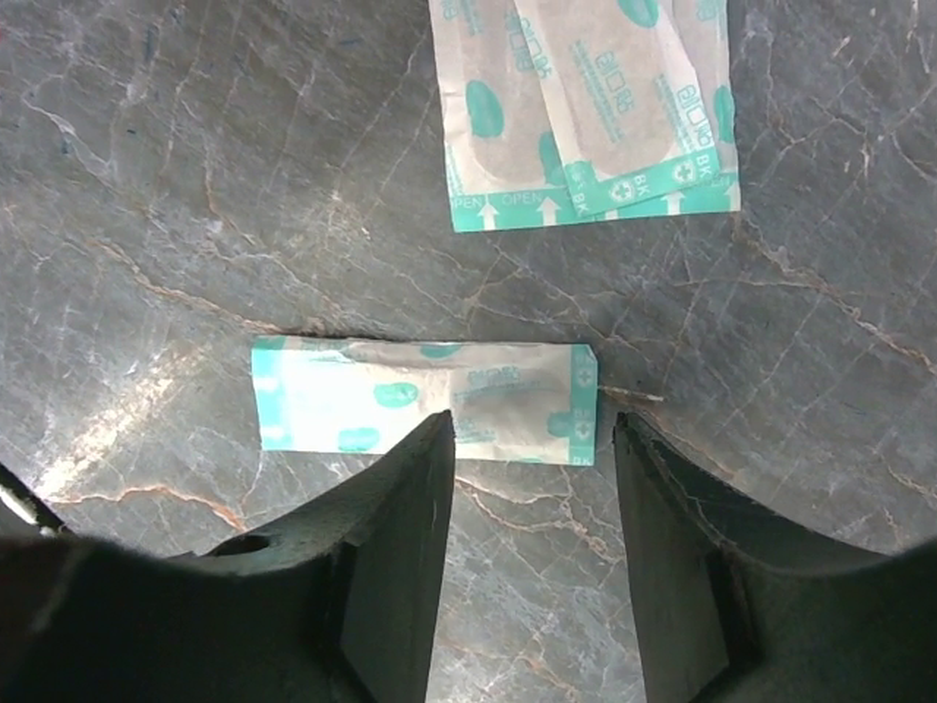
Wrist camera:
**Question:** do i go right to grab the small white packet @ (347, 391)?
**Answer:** no

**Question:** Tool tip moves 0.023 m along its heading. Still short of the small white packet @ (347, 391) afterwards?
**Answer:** no

